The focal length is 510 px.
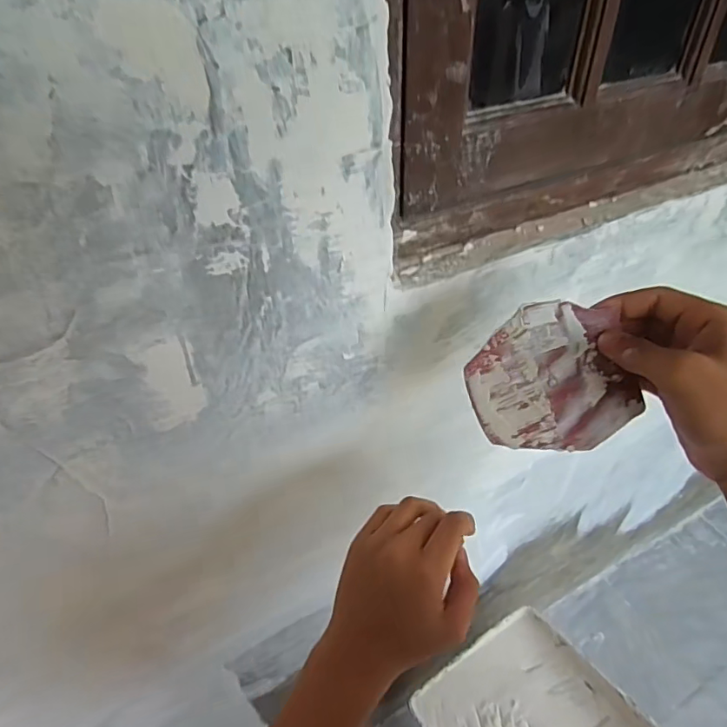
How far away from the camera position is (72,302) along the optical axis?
0.940 ft

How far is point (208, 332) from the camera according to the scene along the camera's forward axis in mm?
338

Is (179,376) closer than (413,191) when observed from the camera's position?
Yes

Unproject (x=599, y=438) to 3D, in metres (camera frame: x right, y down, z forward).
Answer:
(0.155, 0.049, 0.335)

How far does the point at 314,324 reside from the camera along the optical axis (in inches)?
14.75

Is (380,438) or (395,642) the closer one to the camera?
(395,642)

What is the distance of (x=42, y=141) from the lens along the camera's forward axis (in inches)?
9.34

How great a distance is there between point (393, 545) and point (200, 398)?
0.17 m

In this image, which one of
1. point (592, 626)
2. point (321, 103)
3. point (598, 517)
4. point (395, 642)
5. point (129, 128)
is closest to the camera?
point (129, 128)

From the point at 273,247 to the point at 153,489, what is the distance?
21.4cm

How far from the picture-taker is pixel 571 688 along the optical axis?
80.7 cm

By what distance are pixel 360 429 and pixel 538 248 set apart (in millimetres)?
226

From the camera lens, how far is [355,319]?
392 mm

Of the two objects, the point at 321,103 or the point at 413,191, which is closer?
the point at 321,103

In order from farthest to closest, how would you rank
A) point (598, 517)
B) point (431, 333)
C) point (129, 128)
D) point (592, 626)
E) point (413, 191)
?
1. point (592, 626)
2. point (598, 517)
3. point (431, 333)
4. point (413, 191)
5. point (129, 128)

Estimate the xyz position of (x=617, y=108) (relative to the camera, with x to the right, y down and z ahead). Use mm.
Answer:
(217, -218, 436)

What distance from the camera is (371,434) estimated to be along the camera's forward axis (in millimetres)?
495

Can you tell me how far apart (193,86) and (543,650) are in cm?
93.3

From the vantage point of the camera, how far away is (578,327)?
32.6 cm

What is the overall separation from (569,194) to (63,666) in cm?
64.4

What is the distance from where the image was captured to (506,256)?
0.43m

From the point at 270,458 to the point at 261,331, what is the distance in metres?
0.13

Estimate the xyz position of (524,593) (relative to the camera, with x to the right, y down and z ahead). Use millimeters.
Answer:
(337, 482, 1070)
